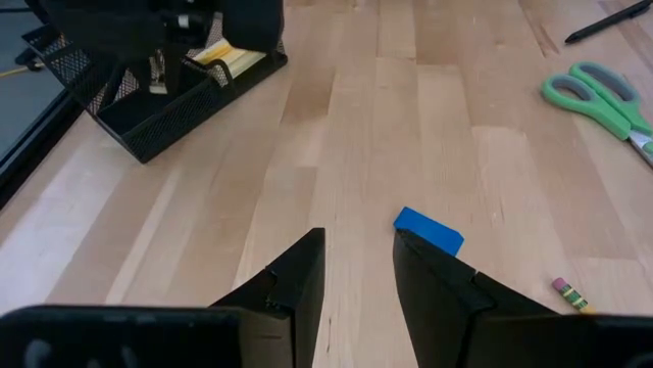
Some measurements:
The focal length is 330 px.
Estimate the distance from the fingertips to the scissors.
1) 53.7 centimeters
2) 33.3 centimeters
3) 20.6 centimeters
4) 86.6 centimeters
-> 2
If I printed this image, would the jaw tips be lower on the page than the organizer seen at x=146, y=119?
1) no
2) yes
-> 2
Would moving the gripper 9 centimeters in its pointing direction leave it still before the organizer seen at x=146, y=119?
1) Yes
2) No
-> 1
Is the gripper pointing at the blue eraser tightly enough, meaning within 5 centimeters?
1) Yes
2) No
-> 2
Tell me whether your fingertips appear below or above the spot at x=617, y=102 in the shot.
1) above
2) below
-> 2
